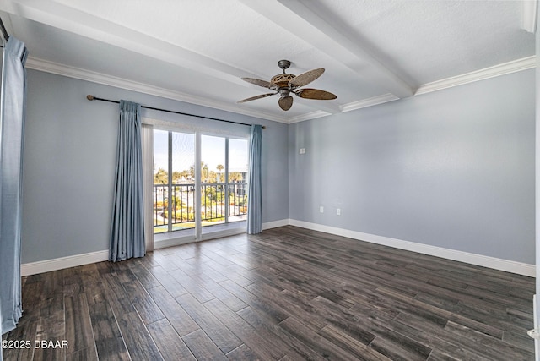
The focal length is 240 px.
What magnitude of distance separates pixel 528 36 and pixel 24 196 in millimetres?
5748

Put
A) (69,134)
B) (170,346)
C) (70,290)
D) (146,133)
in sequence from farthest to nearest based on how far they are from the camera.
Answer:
(146,133), (69,134), (70,290), (170,346)

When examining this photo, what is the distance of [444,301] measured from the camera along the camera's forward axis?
228cm

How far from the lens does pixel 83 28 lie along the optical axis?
2.04 metres

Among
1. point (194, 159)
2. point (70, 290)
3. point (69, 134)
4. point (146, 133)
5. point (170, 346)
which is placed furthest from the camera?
point (194, 159)

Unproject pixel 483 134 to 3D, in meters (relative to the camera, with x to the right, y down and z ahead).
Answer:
(2.85, -0.61, 3.16)

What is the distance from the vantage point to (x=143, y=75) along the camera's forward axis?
128 inches

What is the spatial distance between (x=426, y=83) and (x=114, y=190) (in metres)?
4.82

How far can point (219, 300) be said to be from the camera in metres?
2.30

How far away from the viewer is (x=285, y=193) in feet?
18.8

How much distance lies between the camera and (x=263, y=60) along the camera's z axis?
2.80 m

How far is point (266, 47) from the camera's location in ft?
8.32

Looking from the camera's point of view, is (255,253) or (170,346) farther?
(255,253)

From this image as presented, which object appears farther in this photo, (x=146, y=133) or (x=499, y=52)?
(x=146, y=133)

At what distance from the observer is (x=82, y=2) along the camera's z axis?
74.7 inches

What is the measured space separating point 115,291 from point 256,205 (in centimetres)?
288

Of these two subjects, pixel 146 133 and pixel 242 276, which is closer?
pixel 242 276

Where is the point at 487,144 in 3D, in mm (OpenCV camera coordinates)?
(2874, -469, 3133)

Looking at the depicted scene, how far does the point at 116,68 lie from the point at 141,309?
2874 mm

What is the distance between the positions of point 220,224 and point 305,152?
249 centimetres

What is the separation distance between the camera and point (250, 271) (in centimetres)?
298

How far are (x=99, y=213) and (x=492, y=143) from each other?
5.38m

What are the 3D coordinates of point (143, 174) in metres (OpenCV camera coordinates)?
(-1.95, -0.09, 3.65)
